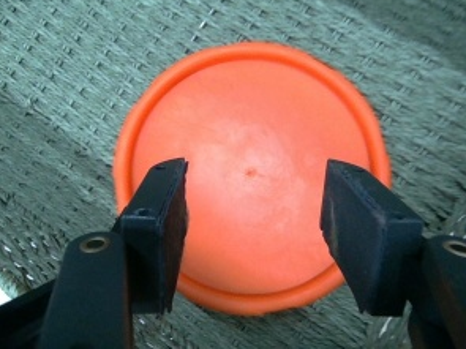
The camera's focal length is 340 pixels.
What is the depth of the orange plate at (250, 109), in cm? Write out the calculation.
Real span ≈ 14.8 cm
Edge pixels: (189, 297), (303, 53)
Span in pixels = sqrt((303 - 189)^2 + (297 - 53)^2) = 269 px
Distance from the camera = focal length * real span / span in pixels = 340 * 14.8 / 269 = 18.7 cm
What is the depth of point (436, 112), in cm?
19.7
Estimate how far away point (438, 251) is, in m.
0.063
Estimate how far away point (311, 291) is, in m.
0.178
